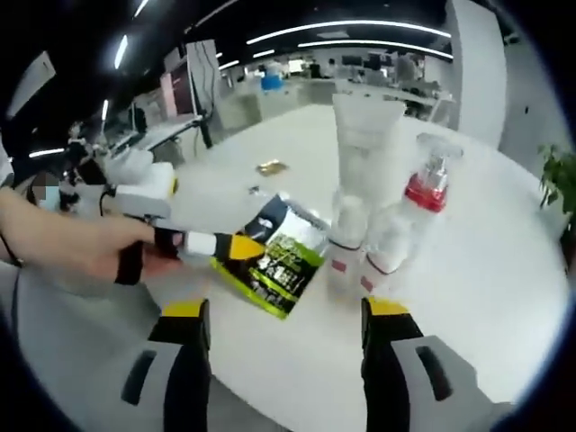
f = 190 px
| far object the green-and-black sachet at column 274, row 256 vs the point at column 341, row 112 | green-and-black sachet at column 274, row 256 |
| viewer distance to the point at column 195, row 281 (mm) | 238 |
| the white tube at column 358, row 171 camera depth (mm) | 156 |
| the point at column 388, row 175 z-depth (mm) | 143 |
| nearer to lens (the point at column 194, row 176 / the point at column 212, row 302) | point at column 212, row 302 |
| camera range to the point at column 163, row 319 (mm) | 71 |
| depth reading for the point at column 355, row 173 (mm) | 159 |
